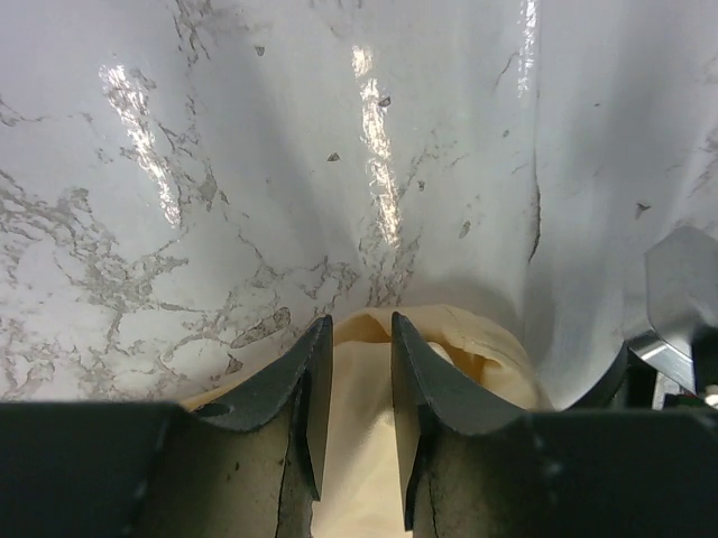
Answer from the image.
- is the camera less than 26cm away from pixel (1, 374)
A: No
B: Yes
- B
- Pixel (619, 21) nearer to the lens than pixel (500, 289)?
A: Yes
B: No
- A
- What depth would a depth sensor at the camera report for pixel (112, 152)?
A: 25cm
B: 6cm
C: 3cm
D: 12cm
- D
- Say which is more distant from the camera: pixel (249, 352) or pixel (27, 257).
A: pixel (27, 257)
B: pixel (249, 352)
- B
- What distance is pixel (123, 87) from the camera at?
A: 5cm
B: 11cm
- B
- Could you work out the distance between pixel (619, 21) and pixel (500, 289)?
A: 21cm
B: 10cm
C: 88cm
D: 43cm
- B
